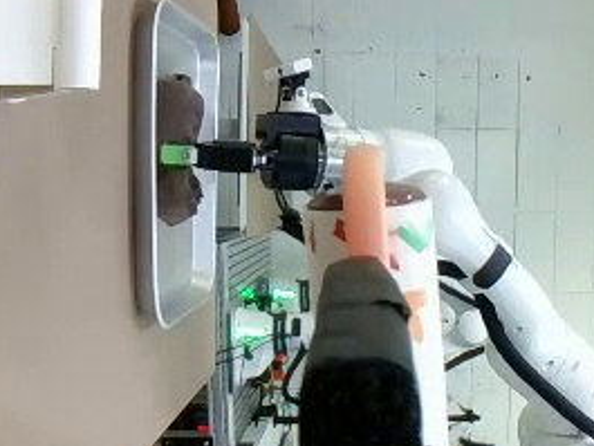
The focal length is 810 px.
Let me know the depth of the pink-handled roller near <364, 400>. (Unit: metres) Around 0.119 m
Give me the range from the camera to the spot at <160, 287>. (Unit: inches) Around 36.8 in
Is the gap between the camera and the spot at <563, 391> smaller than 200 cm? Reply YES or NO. YES
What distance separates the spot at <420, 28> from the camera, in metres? Around 3.997 m
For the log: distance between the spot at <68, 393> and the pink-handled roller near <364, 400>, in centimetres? Around 57.8 cm
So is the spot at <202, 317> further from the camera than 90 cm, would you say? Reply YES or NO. YES
